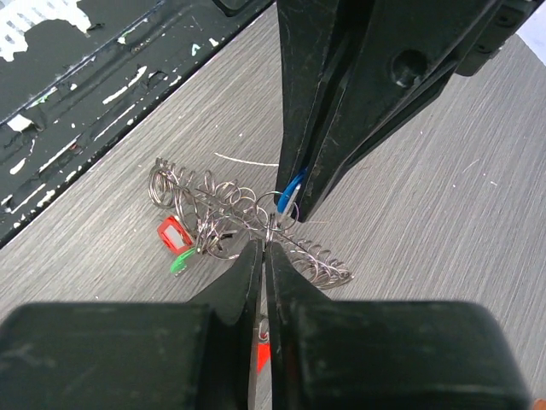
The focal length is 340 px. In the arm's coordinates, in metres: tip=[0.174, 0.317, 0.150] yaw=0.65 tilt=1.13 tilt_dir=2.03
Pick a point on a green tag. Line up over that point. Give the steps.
Green tag: at (179, 263)
Spot straight below the gripper: (202, 264)
Error right in the image ≈ -0.019 m
Error up in the image ≈ 0.000 m
Image right, in the arm's axes = (cos(yaw), sin(yaw)) = (cos(0.65), sin(0.65)) = (0.796, 0.605)
Image up, in the arm's axes = (-sin(yaw), cos(yaw)) = (-0.605, 0.796)
Move = error right × image right + error up × image up = -0.019 × (0.796, 0.605) + 0.000 × (-0.605, 0.796) = (-0.015, -0.011) m
Target = tip + move = (0.174, 0.317) + (-0.015, -0.011) = (0.159, 0.306) m
Distance to move = √((-0.015)² + (-0.011)²) = 0.019 m
Already lined up (within 0.02 m)? 0.019 < 0.02, so yes
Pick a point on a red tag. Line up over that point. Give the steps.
Red tag: at (173, 232)
Spot straight below the gripper: (202, 264)
Error right in the image ≈ -0.025 m
Error up in the image ≈ 0.023 m
Image right, in the arm's axes = (cos(yaw), sin(yaw)) = (cos(0.65), sin(0.65)) = (0.796, 0.605)
Image up, in the arm's axes = (-sin(yaw), cos(yaw)) = (-0.605, 0.796)
Move = error right × image right + error up × image up = -0.025 × (0.796, 0.605) + 0.023 × (-0.605, 0.796) = (-0.034, 0.003) m
Target = tip + move = (0.174, 0.317) + (-0.034, 0.003) = (0.140, 0.320) m
Distance to move = √((-0.034)² + 0.003²) = 0.034 m
Already lined up (within 0.02 m)? 0.034 ≥ 0.02, so no
